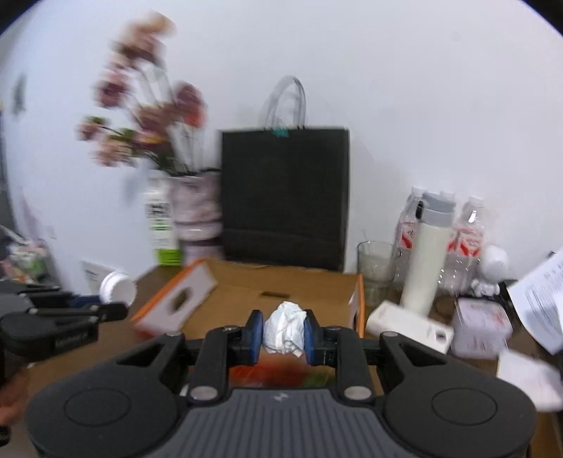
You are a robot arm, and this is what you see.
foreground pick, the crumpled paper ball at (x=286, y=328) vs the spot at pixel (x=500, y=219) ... crumpled paper ball at (x=286, y=328)
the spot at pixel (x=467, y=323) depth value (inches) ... 13.0
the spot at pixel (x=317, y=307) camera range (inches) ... 19.2
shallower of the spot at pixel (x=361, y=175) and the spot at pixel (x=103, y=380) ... spot at pixel (x=103, y=380)
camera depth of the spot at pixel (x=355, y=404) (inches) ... 2.1
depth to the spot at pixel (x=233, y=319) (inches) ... 18.3
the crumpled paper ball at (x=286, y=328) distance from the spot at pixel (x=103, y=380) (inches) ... 3.2
